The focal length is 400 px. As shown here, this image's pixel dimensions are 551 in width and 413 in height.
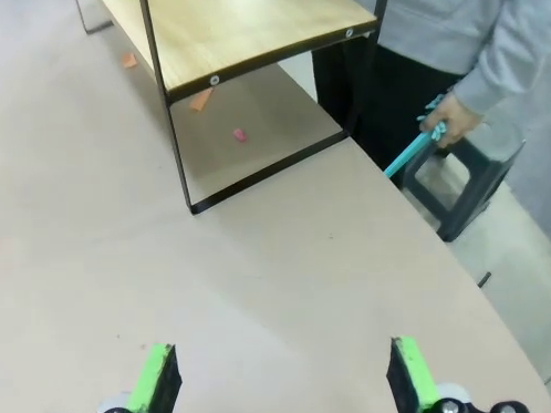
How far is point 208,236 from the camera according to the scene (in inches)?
15.09

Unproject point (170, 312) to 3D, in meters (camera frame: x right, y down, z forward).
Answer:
(-0.094, 0.096, 0.342)

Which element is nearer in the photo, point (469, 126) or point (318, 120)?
point (318, 120)

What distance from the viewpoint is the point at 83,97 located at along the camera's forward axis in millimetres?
477

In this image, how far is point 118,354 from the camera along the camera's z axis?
1.044ft

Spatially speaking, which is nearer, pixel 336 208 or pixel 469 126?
pixel 336 208

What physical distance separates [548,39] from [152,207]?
53.6 cm

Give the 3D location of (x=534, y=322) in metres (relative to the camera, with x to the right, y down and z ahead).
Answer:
(0.968, 0.414, 1.215)

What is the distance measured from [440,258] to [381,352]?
0.392 ft

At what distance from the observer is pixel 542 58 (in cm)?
43.7

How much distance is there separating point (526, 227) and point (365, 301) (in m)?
1.406

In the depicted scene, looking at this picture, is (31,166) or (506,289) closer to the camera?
(31,166)

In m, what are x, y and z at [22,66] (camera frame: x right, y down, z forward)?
(-0.396, -0.227, 0.515)

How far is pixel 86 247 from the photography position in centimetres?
37.0

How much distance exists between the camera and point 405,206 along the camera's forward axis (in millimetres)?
413

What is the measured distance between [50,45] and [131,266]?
0.432m

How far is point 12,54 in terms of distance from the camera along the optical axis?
1.752ft

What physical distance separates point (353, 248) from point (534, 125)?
1.868 meters

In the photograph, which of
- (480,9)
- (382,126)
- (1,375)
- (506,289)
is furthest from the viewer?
(506,289)

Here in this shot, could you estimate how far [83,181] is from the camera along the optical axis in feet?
1.345

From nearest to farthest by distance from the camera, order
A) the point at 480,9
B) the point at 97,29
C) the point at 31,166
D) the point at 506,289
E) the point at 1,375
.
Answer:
1. the point at 1,375
2. the point at 31,166
3. the point at 480,9
4. the point at 97,29
5. the point at 506,289

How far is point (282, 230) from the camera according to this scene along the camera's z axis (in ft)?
1.281

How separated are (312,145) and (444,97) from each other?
0.294 m
